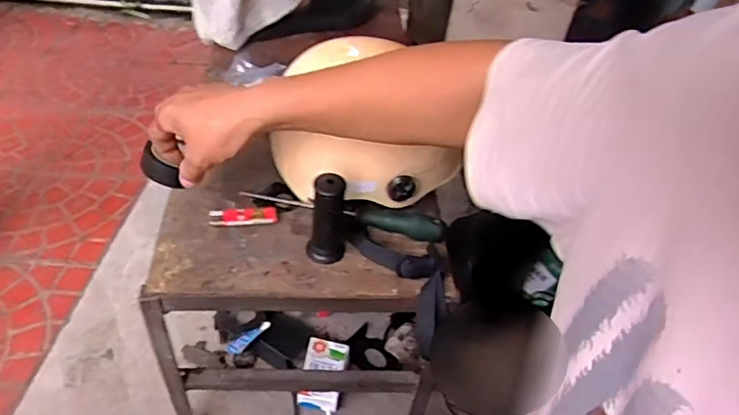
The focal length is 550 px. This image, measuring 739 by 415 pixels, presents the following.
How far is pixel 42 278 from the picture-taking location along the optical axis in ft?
3.346

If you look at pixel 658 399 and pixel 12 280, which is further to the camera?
pixel 12 280

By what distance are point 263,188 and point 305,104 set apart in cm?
23.9

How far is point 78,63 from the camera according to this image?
1.563 meters

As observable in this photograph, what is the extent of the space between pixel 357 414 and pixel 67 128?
984 mm

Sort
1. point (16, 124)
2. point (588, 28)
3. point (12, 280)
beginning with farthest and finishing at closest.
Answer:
point (16, 124) → point (588, 28) → point (12, 280)

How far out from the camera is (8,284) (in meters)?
1.001

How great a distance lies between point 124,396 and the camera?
0.874 meters

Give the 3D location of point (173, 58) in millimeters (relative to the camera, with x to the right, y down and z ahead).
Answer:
(-566, -429, 1590)

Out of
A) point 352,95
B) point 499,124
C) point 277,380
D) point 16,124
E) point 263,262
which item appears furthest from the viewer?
point 16,124

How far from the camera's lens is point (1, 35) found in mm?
1654

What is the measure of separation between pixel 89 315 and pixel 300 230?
523 mm

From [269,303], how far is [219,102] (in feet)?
0.742

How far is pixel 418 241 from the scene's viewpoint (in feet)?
2.232

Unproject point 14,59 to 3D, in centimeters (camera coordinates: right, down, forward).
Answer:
(-100.4, -42.0, 156.2)

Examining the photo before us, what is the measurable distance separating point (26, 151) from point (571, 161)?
133.1 cm

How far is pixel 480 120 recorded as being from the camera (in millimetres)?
417

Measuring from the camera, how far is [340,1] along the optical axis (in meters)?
1.032

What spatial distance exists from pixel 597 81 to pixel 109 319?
0.916 m

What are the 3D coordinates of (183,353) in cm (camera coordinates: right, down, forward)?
(-31.3, 24.6, 92.8)

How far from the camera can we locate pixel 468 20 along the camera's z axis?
1.127 m

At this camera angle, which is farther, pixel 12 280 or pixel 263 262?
pixel 12 280

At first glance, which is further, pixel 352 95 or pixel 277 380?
pixel 277 380
